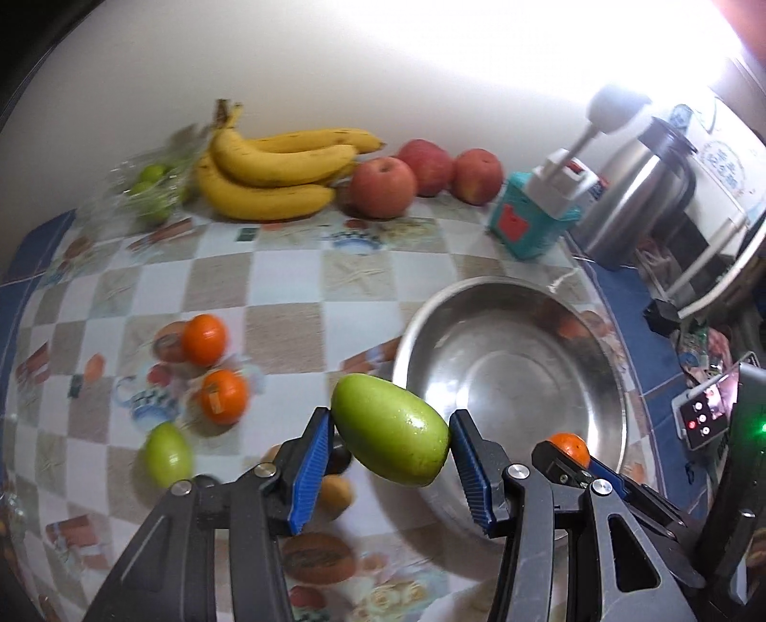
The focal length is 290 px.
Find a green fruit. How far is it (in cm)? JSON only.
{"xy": [387, 426], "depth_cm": 10.4}
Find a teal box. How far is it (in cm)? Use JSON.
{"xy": [527, 232], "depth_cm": 29.5}
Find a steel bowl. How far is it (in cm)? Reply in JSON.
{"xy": [493, 346], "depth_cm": 25.7}
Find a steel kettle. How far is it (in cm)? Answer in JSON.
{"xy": [604, 234], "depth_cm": 34.7}
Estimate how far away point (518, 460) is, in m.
0.211
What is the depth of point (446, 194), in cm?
37.2
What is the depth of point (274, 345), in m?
0.221
